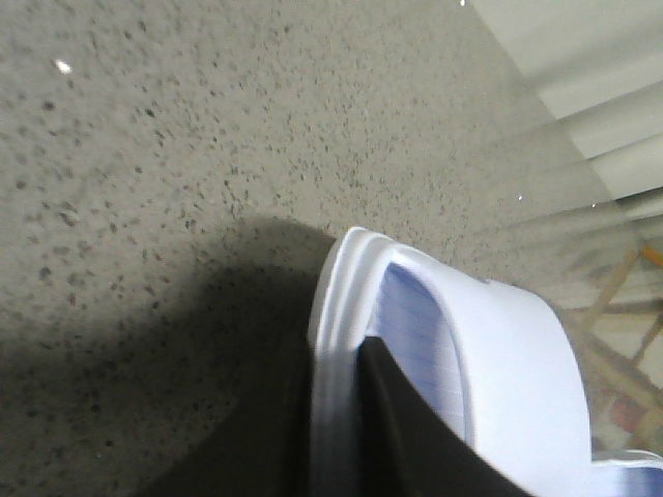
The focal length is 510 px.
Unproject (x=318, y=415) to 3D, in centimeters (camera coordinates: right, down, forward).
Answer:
(-0.3, 3.6, 9.9)

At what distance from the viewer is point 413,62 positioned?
319 millimetres

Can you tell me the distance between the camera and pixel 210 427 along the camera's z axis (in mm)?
148

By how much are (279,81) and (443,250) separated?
143 millimetres

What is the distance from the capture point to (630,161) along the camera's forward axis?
73.6 cm

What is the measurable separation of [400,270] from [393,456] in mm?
79

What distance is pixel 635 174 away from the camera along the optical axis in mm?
763

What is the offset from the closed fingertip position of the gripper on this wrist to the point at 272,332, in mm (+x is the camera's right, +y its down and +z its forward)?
(-20, 3, 58)

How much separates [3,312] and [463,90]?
0.338 meters

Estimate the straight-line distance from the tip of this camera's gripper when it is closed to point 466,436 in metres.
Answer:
0.041

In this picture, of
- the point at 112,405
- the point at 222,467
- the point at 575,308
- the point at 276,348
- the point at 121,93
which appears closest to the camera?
the point at 222,467

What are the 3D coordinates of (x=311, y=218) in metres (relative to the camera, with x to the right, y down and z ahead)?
(-0.008, -0.004, 0.205)

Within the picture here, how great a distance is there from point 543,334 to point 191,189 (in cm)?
12.1

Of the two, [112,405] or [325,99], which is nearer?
[112,405]

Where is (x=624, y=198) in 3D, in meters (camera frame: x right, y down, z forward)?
(0.480, -0.049, 0.848)

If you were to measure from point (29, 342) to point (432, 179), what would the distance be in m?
0.234

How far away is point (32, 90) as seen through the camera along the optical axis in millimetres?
129

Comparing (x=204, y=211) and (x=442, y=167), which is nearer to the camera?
(x=204, y=211)

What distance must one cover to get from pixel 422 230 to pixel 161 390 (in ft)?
0.575

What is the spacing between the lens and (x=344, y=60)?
0.253 m

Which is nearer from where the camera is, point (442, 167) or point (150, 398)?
point (150, 398)

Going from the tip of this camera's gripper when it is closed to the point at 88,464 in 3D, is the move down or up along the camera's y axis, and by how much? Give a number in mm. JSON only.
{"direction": "down", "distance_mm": 22}

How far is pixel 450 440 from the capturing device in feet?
0.246

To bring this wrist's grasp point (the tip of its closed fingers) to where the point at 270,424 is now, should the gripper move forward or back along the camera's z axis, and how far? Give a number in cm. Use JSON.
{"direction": "back", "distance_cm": 3.9}

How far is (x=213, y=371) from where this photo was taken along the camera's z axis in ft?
0.500

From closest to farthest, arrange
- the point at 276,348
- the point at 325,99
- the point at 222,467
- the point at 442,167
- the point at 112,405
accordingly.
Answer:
the point at 222,467
the point at 112,405
the point at 276,348
the point at 325,99
the point at 442,167

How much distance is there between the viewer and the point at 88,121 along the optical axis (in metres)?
0.139
